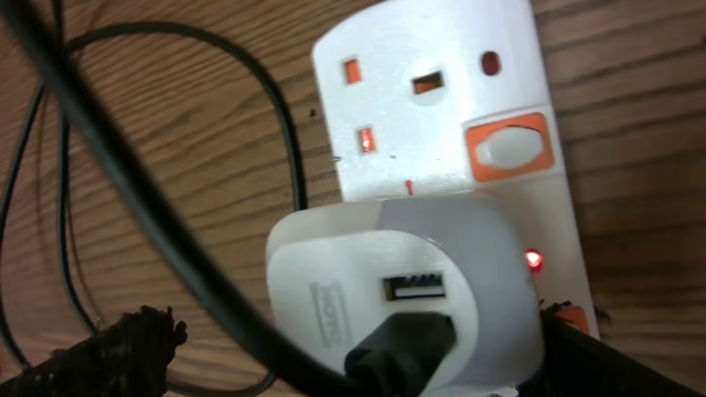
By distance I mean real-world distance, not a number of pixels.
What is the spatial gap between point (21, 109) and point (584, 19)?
0.331 metres

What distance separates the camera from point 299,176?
15.3 cm

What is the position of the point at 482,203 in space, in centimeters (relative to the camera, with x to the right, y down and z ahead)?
(2.9, 0.1, 7.8)

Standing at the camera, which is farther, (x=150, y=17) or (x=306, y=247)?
(x=150, y=17)

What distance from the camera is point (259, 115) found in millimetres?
161

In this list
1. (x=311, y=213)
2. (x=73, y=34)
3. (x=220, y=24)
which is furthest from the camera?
(x=73, y=34)

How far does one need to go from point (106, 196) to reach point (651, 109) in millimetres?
262

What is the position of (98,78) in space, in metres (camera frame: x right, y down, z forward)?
(-0.147, -0.069, 0.208)

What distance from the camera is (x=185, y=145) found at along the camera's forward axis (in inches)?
7.20

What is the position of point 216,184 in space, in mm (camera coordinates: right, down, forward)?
(-66, -6, 177)

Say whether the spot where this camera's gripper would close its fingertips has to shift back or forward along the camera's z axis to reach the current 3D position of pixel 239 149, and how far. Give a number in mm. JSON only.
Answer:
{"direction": "forward", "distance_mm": 73}

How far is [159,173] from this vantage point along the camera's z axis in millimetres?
194

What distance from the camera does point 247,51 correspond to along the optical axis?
0.160m

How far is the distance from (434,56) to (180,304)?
0.182m

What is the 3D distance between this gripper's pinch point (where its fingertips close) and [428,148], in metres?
0.055

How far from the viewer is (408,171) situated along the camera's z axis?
10.6 cm

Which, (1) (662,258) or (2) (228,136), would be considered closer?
(1) (662,258)

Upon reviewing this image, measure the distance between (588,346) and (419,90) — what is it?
7.4cm

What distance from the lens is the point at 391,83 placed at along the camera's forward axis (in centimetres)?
10.6

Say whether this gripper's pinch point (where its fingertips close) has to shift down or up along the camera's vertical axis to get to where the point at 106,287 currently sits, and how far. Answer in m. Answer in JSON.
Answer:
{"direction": "down", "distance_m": 0.023}

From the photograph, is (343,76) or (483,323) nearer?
(483,323)

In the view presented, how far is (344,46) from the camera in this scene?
0.366ft

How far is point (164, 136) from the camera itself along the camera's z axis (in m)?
0.189

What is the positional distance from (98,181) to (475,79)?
0.225 metres

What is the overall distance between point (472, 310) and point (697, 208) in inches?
3.20

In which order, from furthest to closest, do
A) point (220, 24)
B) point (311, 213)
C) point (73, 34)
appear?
point (73, 34) > point (220, 24) > point (311, 213)

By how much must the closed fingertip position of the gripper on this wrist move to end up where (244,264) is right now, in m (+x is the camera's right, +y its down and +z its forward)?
(-0.051, -0.002, 0.079)
